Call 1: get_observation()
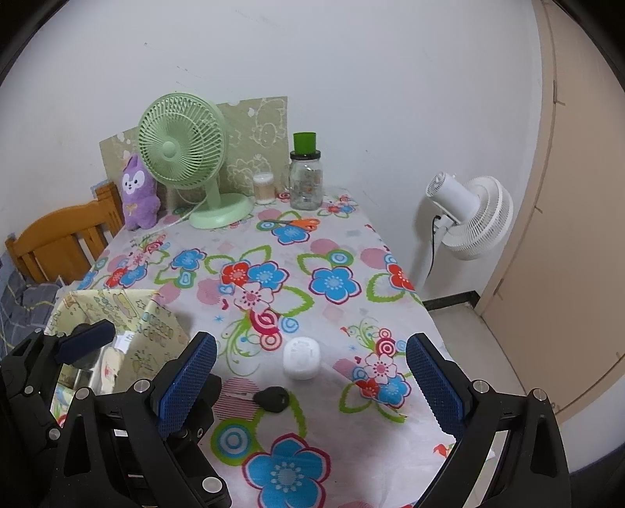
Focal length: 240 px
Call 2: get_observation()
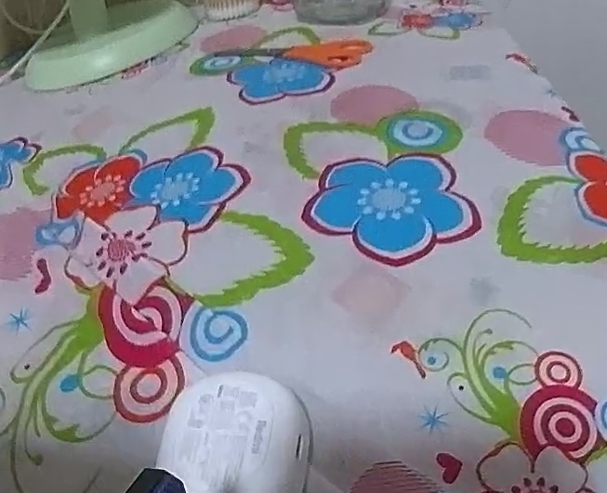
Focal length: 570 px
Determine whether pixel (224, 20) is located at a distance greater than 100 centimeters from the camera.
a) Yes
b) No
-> b)
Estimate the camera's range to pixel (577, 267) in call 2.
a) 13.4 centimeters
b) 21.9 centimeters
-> b)
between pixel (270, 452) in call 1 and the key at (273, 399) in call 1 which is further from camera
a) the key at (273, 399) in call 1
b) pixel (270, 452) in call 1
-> a)
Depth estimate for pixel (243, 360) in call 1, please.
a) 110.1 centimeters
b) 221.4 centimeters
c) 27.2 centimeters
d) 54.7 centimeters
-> c)
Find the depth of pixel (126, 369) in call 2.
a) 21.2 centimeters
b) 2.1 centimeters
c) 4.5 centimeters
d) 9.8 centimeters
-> a)
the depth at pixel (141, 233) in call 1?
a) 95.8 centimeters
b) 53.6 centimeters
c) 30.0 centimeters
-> b)
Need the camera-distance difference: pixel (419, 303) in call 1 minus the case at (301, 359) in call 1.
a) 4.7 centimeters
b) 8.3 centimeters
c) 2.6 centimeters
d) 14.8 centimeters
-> b)
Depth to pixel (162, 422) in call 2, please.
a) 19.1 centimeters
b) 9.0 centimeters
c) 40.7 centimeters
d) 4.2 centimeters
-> a)
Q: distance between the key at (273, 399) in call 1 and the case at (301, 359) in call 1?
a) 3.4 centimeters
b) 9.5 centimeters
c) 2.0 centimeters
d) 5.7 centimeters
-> d)
